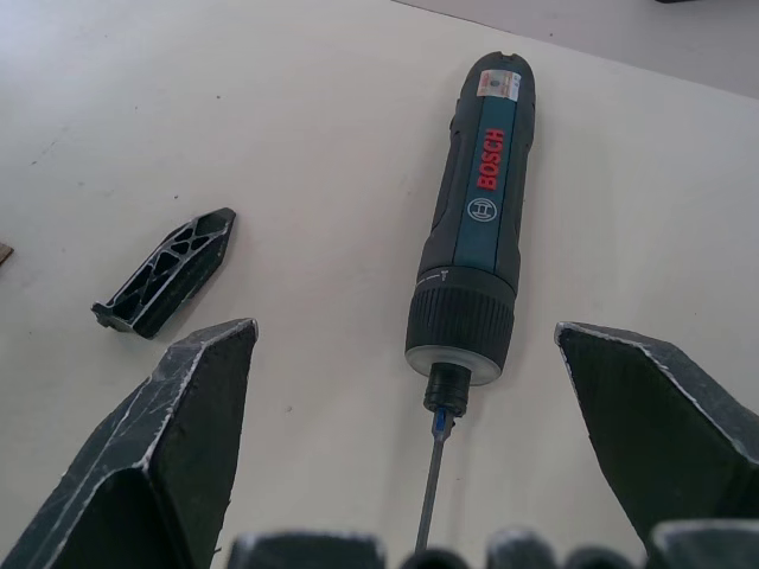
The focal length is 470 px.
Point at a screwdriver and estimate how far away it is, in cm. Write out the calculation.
Pixel: (467, 277)
Edges: (413, 295), (512, 309)
Span in the image = √((512 − 413)² + (309 − 295)²) = 100 px
Actual span ≈ 3.5 cm
Distance from the camera = focal length × actual span / span in the image = 470 × 3.5 / 100 = 16.4 cm
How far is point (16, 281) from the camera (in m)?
0.213
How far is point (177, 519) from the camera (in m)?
0.061
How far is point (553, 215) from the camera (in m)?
0.198
